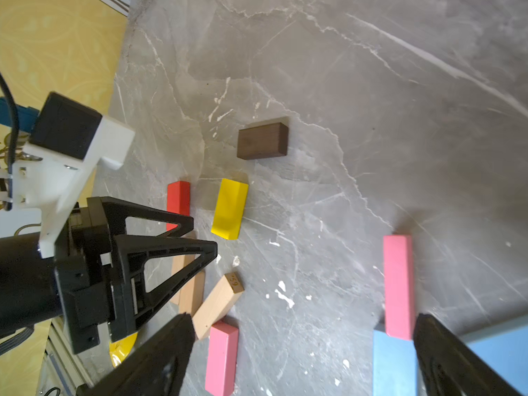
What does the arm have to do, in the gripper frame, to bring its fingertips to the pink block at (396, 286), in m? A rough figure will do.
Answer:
0.06 meters right; 0.03 meters down; 0.05 meters forward
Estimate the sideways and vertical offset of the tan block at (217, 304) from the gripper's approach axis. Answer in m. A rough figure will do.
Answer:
0.09 meters left; 0.12 meters down
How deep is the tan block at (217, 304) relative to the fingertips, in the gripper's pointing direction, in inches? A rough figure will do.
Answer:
Approximately 4 inches
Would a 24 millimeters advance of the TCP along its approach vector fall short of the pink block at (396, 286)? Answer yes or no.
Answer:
Yes
